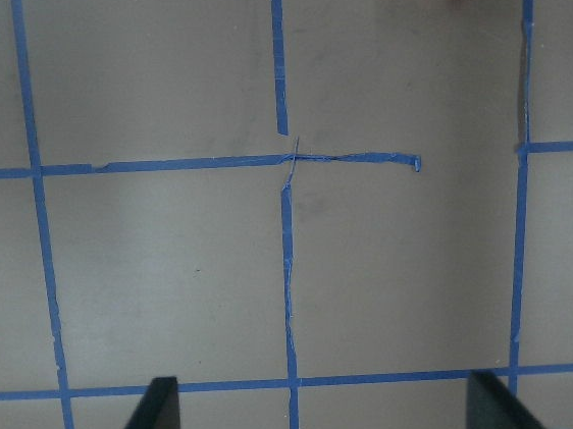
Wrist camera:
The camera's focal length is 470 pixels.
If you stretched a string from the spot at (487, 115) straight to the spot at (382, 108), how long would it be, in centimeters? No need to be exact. 10 centimeters
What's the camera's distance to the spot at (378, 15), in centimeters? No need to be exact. 45 centimeters
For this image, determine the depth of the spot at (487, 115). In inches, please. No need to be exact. 18 inches
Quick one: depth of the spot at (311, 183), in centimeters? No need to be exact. 48 centimeters
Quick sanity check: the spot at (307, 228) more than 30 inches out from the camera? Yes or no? No
